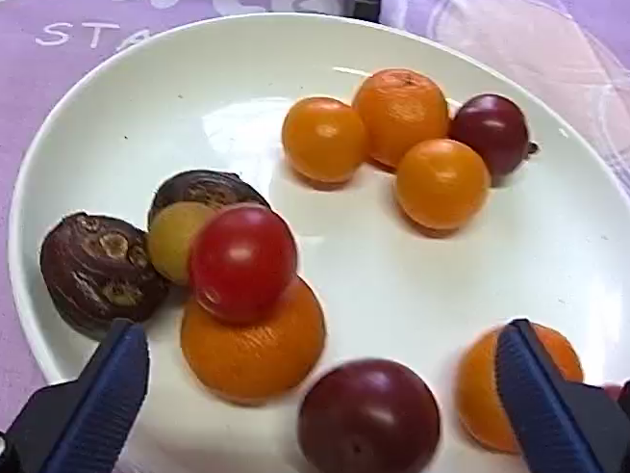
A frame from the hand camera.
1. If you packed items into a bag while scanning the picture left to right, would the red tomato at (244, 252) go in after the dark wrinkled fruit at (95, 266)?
yes
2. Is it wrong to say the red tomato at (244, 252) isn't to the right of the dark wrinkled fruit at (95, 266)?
yes
